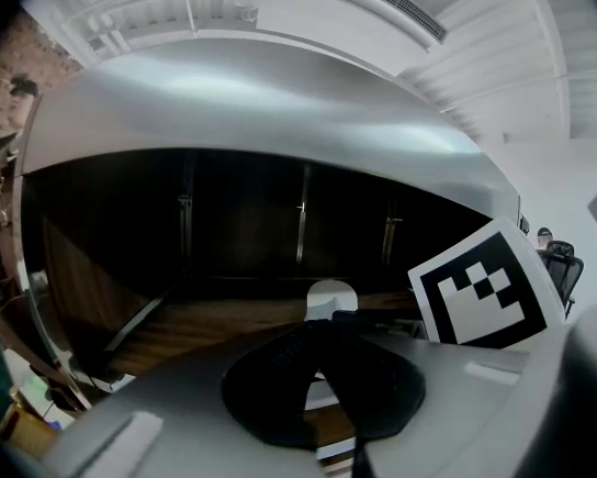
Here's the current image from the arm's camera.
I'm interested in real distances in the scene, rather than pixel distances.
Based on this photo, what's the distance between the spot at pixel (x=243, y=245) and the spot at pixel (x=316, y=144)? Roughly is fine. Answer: 465 mm
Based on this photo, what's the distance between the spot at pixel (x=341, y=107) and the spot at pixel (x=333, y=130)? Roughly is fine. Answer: 17 mm
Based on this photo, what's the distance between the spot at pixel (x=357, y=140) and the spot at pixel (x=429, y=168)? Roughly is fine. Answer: 66 mm
